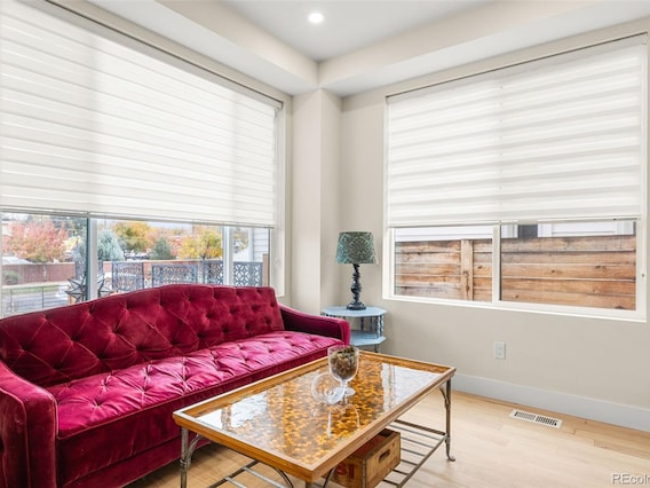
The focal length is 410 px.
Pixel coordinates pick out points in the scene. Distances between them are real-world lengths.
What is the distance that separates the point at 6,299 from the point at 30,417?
105 cm

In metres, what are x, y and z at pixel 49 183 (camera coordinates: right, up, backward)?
(-1.54, 0.34, -2.26)

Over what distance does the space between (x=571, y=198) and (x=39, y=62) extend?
3411 millimetres

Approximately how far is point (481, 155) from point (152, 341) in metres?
2.71

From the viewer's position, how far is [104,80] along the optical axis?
2.52 m

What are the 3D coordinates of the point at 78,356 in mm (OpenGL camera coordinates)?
(-1261, -576, -2074)

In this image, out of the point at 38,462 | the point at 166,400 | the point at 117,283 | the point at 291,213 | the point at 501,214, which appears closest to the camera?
the point at 38,462

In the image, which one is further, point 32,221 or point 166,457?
point 32,221

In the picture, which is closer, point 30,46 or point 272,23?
point 30,46

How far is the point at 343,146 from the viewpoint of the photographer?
3.92 metres

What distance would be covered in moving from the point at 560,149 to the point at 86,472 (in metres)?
3.29

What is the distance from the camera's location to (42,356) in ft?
6.43

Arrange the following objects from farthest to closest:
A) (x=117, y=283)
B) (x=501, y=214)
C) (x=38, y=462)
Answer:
(x=501, y=214) → (x=117, y=283) → (x=38, y=462)

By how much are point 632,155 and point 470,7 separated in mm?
1451

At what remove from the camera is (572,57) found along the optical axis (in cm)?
286

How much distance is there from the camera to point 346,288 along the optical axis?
3884mm

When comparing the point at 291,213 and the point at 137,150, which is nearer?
the point at 137,150

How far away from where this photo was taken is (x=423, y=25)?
10.1 ft

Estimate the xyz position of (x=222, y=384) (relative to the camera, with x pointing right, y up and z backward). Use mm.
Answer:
(-529, -723, -2102)

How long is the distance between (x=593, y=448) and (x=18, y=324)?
3.10 meters

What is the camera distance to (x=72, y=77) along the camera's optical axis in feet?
7.77

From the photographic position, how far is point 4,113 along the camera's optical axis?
2.09m

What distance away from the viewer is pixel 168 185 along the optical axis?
9.47 ft
